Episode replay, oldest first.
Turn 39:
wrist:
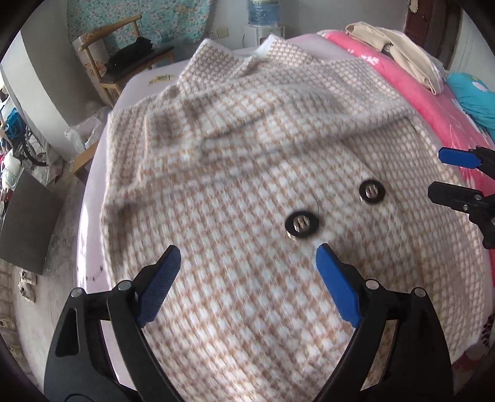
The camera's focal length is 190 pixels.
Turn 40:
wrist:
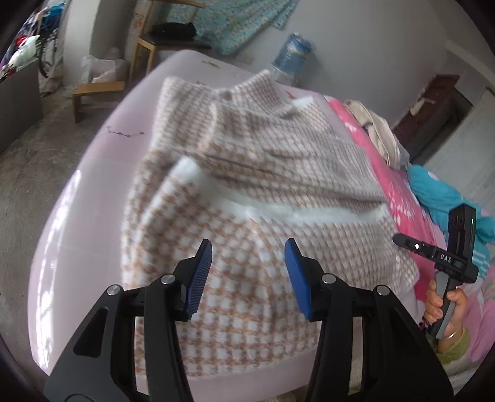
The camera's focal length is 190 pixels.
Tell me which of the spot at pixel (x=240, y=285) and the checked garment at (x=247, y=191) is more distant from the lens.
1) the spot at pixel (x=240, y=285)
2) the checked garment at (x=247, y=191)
2) the checked garment at (x=247, y=191)
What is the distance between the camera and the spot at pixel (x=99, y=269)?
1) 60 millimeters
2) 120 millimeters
2) 120 millimeters
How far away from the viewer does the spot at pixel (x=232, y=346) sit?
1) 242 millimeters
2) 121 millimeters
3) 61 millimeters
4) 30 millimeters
2) 121 millimeters
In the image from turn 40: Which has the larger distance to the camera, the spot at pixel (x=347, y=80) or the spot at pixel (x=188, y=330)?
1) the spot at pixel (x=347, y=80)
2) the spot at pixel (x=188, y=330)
1) the spot at pixel (x=347, y=80)
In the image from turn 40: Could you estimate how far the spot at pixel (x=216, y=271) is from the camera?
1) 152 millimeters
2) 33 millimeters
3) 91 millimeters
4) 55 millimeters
1) 152 millimeters
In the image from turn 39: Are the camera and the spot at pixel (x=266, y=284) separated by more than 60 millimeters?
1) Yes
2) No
1) Yes
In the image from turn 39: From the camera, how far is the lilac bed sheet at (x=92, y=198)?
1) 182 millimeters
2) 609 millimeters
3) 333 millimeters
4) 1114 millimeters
1) 182 millimeters
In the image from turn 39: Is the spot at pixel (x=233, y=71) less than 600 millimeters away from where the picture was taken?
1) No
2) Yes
2) Yes
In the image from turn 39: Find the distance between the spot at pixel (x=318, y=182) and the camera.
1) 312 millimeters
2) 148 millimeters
2) 148 millimeters
